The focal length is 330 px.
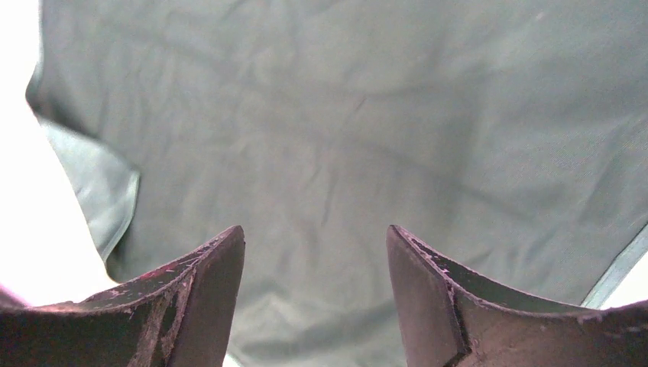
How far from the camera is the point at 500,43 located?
0.17 metres

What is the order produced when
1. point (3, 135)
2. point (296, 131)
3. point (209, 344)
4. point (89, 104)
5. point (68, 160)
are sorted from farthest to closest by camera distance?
point (3, 135)
point (68, 160)
point (89, 104)
point (296, 131)
point (209, 344)

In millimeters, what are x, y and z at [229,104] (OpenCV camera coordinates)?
(-69, -60, 242)

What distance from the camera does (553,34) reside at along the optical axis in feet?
0.52

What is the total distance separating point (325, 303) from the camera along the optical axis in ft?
0.81

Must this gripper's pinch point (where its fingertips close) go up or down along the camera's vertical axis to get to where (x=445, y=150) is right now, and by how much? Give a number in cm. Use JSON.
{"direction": "up", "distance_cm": 4.1}

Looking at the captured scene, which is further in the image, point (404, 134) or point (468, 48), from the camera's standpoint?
point (404, 134)

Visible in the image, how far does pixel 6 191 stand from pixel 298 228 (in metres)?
0.41

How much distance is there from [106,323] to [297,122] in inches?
7.18

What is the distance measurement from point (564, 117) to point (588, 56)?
2.8 cm

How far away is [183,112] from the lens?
0.26 metres

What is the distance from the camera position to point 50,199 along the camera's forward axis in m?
0.37

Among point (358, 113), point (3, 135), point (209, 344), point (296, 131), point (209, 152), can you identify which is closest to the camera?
point (209, 344)

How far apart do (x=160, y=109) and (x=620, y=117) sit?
0.30m

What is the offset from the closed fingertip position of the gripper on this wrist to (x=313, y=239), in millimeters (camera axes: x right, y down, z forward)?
(-4, 18, 90)

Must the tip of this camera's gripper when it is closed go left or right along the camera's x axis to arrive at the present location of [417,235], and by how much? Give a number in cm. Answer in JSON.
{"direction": "right", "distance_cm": 6.3}

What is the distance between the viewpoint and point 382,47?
19.0 cm

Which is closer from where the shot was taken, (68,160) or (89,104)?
(89,104)

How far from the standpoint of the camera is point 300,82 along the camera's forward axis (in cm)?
21.5

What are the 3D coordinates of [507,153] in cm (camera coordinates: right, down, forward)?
(9.9, -1.7, 17.7)

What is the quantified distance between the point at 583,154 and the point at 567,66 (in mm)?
44

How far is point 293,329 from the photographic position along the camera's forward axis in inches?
10.51

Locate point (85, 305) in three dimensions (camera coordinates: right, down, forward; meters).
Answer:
(-0.045, 0.023, 0.062)

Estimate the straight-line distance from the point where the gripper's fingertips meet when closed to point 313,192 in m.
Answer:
0.08

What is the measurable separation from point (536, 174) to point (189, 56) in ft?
0.80

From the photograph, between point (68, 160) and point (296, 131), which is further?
point (68, 160)

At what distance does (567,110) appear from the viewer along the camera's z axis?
16.2cm
